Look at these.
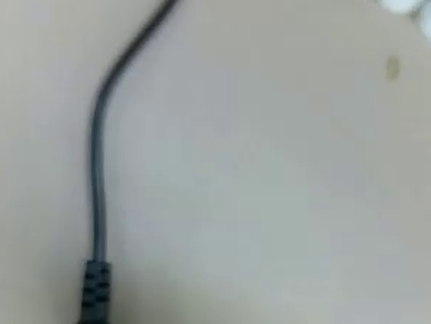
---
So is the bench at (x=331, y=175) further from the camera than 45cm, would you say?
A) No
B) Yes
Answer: A
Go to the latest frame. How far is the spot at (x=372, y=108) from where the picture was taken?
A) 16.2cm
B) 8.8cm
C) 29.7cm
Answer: C
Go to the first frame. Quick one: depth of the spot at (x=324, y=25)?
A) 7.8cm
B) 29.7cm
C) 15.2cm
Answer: B
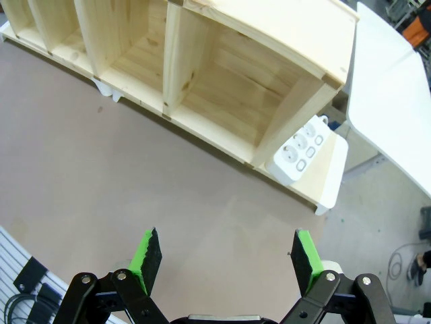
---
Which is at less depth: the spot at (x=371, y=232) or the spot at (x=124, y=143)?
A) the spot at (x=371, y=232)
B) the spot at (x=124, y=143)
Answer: B
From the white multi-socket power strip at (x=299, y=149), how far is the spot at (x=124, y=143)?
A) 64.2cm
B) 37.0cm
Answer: B
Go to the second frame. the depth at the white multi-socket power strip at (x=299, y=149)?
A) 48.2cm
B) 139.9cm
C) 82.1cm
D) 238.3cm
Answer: A
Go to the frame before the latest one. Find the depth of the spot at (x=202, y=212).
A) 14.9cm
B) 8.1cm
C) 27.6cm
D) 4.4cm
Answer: C
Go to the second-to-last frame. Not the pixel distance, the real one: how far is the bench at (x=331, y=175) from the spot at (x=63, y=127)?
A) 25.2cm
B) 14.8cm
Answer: B
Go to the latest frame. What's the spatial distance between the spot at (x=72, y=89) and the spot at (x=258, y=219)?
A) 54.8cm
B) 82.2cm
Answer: A
